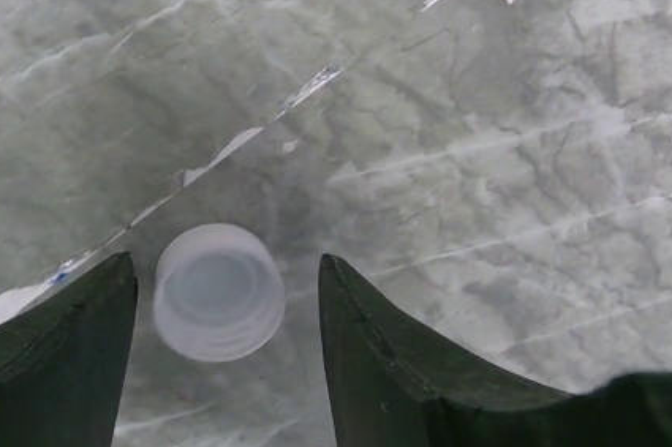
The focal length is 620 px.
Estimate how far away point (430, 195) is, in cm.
15.7
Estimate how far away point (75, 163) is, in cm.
14.1
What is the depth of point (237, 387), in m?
0.171
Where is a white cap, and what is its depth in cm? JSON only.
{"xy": [218, 296], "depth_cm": 15.4}
